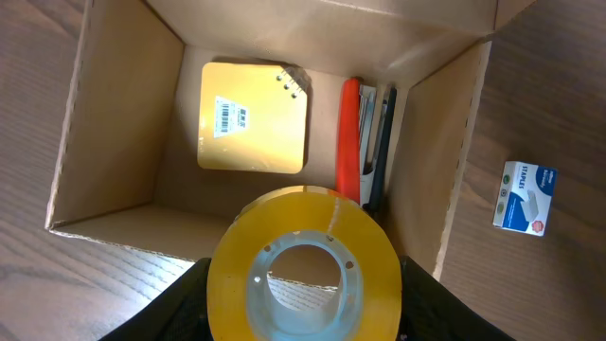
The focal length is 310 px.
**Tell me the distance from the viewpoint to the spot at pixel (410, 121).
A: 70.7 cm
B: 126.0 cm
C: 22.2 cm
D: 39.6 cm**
C

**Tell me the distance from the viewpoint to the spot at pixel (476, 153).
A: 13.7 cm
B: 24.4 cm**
B

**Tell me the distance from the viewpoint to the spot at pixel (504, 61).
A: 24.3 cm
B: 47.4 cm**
A

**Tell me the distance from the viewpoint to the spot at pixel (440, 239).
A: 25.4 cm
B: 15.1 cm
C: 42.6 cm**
B

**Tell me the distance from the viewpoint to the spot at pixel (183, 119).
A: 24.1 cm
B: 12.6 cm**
A

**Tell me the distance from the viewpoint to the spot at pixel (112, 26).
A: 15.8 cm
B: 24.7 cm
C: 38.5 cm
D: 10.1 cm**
A

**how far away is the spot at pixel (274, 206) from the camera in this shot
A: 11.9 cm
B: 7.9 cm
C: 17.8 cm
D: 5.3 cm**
B

